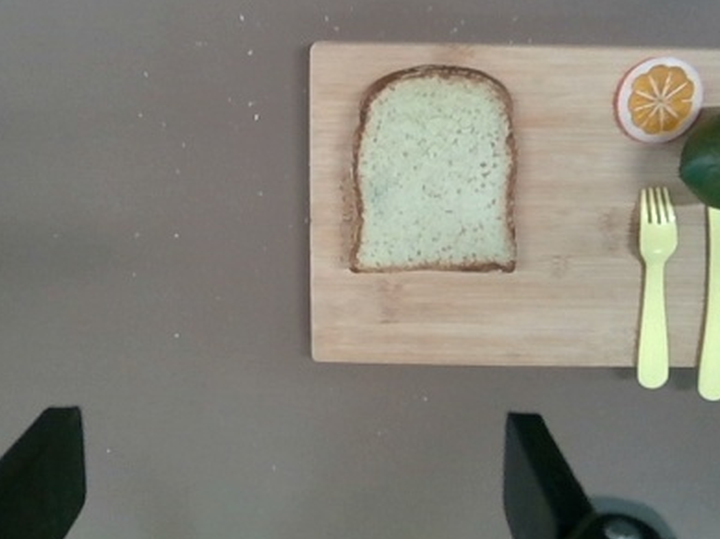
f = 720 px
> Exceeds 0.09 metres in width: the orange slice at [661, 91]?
No
